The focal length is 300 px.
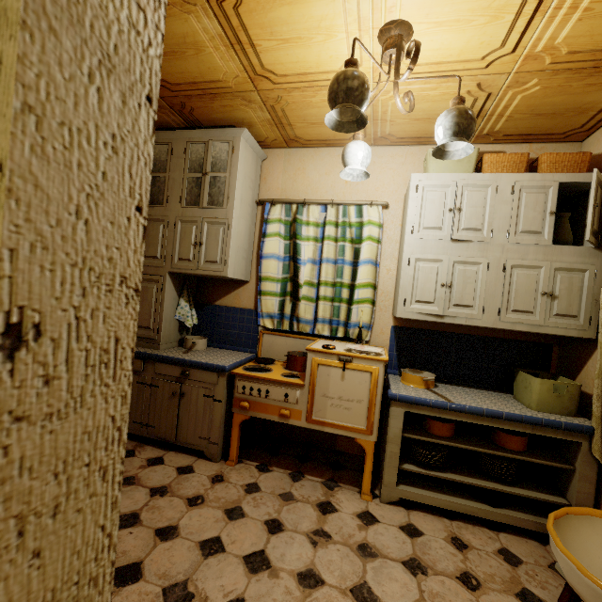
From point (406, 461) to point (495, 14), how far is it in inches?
109

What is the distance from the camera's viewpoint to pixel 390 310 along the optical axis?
110 inches

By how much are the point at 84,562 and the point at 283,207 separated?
2833 mm

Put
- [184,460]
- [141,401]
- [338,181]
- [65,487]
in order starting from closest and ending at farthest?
1. [65,487]
2. [184,460]
3. [141,401]
4. [338,181]

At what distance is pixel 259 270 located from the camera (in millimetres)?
3035

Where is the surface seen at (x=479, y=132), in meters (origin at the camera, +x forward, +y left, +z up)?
(2.46, -1.46, 1.38)

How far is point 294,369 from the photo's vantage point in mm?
2664

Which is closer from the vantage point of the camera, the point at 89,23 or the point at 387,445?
the point at 89,23

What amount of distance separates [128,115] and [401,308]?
214 centimetres

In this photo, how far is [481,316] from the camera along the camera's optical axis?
2184 mm

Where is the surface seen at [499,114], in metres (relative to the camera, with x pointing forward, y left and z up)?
(2.22, -1.46, 1.38)

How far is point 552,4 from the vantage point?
1415mm

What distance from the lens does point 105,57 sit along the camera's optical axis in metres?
0.46

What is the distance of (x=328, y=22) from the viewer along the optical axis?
162 cm

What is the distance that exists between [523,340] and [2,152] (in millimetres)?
3157

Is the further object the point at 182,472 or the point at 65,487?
the point at 182,472

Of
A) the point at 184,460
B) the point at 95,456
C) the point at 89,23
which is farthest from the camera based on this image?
the point at 184,460

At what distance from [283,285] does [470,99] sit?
205cm

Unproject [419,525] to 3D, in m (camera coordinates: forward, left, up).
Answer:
(2.01, -0.79, -1.50)

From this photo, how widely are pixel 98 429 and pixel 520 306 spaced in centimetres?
249

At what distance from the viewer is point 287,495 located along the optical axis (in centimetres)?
218

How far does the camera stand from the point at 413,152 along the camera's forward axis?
276 centimetres

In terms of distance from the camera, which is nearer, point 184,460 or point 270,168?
point 184,460
